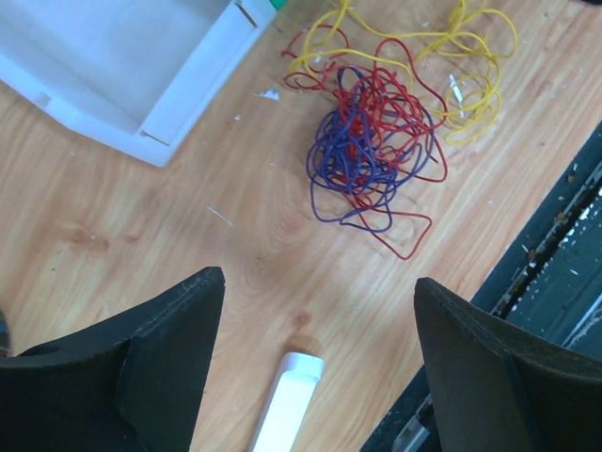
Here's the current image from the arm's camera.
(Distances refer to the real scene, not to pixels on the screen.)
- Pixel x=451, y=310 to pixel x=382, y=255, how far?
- About 216 millimeters.
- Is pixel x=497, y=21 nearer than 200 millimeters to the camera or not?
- No.
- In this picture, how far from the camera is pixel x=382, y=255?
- About 319 millimeters.
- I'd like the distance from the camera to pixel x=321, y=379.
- About 341 millimeters.
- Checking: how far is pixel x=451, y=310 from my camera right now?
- About 104 millimeters.
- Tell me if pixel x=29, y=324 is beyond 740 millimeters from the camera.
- No.
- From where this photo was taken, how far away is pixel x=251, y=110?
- About 286 millimeters.
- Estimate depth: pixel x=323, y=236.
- About 312 millimeters.
